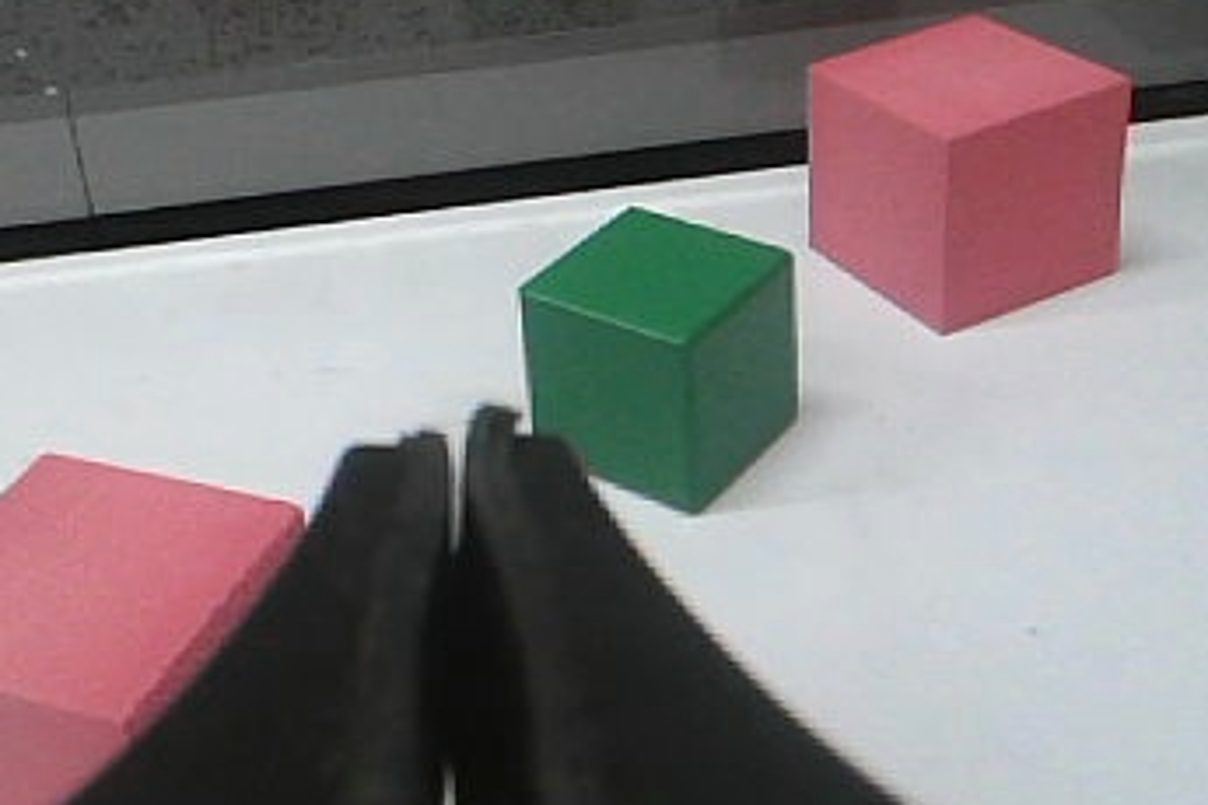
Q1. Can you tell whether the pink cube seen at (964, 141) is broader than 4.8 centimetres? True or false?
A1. true

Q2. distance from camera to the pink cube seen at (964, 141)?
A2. about 43.9 centimetres

